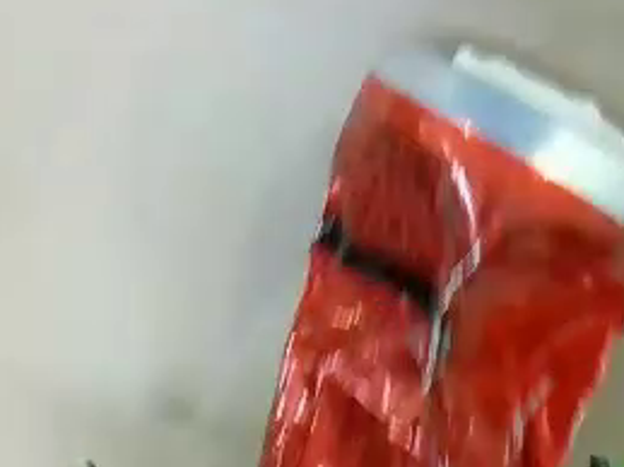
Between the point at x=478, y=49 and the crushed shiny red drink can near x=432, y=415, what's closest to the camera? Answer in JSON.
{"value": "crushed shiny red drink can near x=432, y=415"}

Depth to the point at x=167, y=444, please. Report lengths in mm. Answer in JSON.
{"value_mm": 173}

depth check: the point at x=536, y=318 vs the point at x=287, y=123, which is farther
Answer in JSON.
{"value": "point at x=287, y=123"}

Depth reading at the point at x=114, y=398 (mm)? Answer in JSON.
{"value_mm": 171}

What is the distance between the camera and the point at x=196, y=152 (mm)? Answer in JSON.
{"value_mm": 156}

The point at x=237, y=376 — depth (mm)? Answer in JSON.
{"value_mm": 167}

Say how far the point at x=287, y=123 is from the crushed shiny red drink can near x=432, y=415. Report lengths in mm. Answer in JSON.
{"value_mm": 60}

